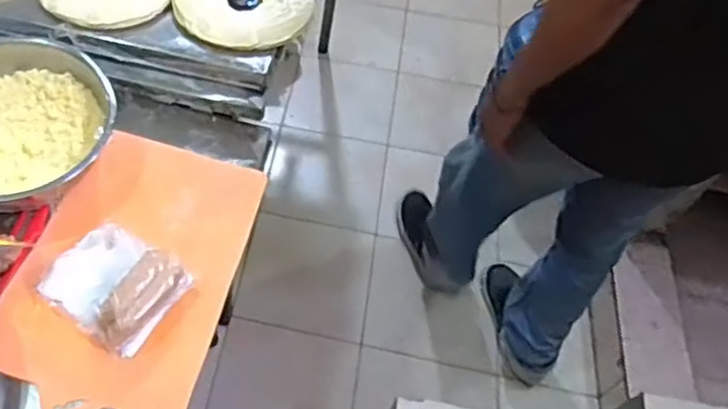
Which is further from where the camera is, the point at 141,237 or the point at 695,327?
the point at 695,327

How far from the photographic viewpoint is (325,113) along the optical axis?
1.894 metres

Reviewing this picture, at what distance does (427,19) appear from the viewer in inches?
80.65

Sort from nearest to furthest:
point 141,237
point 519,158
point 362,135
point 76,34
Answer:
1. point 141,237
2. point 76,34
3. point 519,158
4. point 362,135

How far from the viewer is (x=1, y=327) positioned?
66.8 cm

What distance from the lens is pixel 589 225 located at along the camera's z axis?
4.165ft

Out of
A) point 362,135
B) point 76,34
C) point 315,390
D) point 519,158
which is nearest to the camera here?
point 76,34

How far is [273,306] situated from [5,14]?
86.8 cm

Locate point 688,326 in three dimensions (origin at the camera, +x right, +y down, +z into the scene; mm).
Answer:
(696, 268, 1639)

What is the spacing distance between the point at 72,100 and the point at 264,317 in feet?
2.590

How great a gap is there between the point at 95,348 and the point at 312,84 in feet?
4.408

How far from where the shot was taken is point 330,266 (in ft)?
5.198

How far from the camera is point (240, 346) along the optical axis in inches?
56.23

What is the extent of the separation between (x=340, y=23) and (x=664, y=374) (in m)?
1.277

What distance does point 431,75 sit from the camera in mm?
1994

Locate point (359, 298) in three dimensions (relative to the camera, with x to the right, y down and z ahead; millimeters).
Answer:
(-20, 217, 1586)

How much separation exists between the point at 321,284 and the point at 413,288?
0.220 m

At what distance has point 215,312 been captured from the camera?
75.4 cm

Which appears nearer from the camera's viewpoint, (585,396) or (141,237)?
(141,237)

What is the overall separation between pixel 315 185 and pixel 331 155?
9.9 centimetres

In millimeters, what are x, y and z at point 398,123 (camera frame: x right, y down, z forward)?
(85, -228, 1926)

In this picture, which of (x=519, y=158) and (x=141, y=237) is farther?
(x=519, y=158)

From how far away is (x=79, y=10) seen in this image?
88.0 cm
